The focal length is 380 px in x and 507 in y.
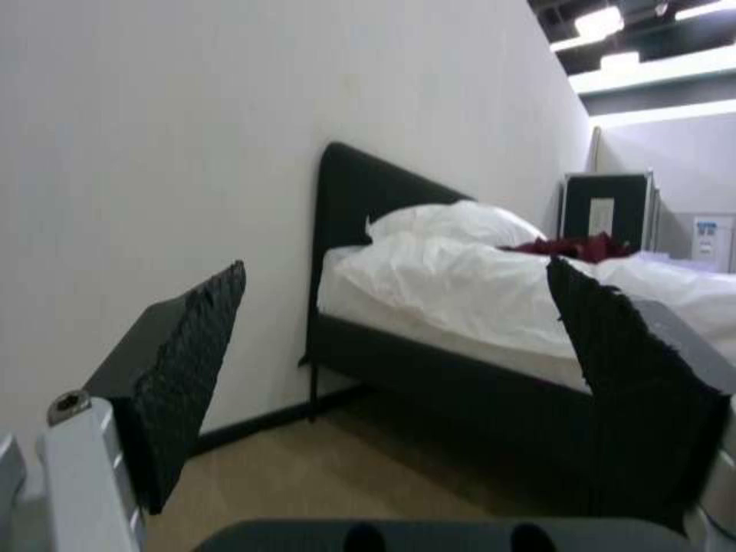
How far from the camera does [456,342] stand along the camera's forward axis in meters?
1.082

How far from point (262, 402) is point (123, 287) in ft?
1.895

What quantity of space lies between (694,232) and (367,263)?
407.3 cm

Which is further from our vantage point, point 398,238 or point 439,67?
point 439,67

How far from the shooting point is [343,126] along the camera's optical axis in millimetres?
1603

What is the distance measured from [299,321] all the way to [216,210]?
0.475 m

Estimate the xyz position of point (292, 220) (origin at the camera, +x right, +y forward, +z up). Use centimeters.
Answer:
(-29.4, 144.0, 16.0)

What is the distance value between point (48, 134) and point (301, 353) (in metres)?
0.952

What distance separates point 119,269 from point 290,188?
603mm

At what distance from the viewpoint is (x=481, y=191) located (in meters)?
2.696

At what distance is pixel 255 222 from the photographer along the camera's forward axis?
4.330ft

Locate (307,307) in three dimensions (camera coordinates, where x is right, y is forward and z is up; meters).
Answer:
(-0.253, 1.535, -0.096)

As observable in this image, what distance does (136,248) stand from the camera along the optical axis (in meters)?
1.039

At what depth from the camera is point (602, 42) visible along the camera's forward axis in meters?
6.702

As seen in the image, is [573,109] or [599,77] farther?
[599,77]

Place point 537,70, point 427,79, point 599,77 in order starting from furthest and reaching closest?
1. point 599,77
2. point 537,70
3. point 427,79

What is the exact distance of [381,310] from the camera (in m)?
1.265

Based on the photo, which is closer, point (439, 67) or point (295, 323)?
point (295, 323)

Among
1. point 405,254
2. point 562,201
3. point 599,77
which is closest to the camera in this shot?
point 405,254

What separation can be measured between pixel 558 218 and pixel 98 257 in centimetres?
442.7

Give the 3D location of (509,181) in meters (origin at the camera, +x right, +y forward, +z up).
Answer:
(1.163, 3.085, 0.587)

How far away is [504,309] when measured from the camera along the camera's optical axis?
100.4 centimetres

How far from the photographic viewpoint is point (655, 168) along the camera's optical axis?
4.857m
